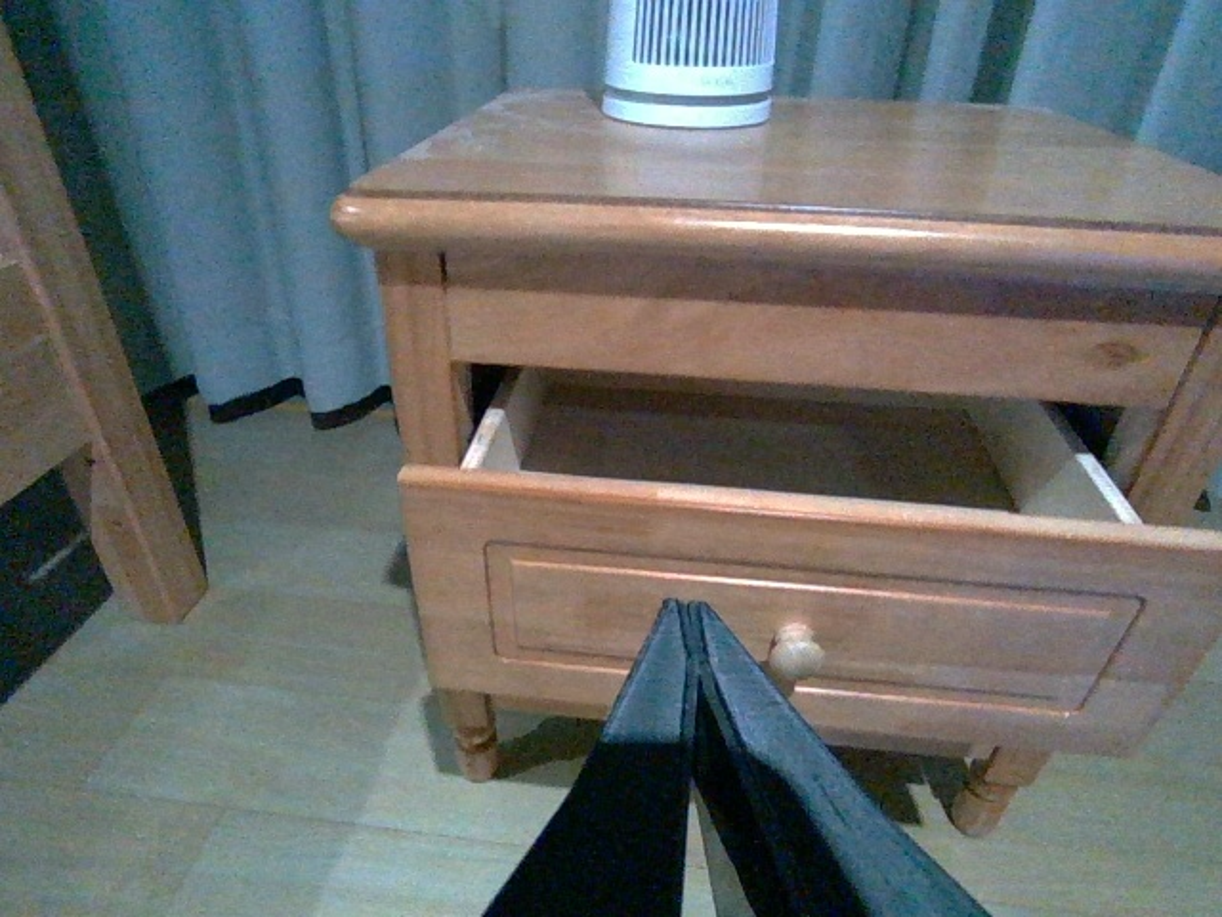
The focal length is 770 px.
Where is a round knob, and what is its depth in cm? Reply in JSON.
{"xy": [797, 656], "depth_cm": 34.1}
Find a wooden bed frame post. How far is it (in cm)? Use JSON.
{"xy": [86, 423], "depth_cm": 62.7}
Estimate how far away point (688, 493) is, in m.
0.327
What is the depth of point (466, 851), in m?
0.574
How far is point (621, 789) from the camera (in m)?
0.066
